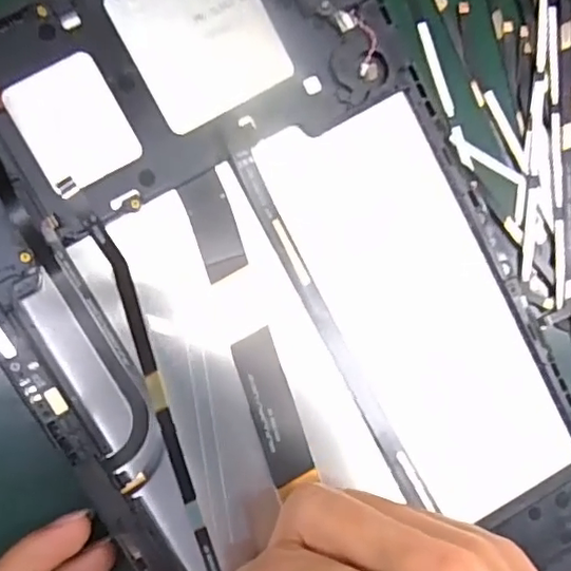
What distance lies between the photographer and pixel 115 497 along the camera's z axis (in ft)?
0.551

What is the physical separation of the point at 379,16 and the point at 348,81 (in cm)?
2.2

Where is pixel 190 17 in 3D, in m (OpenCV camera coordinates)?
(-0.028, -0.072, 0.197)

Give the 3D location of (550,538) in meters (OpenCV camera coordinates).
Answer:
(0.088, 0.084, 0.188)

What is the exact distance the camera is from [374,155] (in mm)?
205

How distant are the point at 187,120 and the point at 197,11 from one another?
0.102 ft

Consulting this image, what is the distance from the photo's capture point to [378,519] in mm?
147

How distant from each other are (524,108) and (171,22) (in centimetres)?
12.6

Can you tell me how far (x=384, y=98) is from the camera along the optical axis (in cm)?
20.5

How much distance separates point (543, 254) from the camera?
0.232m

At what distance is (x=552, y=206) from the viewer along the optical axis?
23.5 centimetres

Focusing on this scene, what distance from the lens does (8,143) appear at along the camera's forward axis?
0.181m

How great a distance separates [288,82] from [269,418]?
0.099m

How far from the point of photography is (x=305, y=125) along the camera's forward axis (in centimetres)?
19.9

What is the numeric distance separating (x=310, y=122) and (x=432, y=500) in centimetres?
12.1

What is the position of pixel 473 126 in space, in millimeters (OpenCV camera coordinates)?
(66, -51, 236)

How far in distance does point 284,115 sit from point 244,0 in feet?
0.109

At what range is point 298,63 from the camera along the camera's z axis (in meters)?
0.201
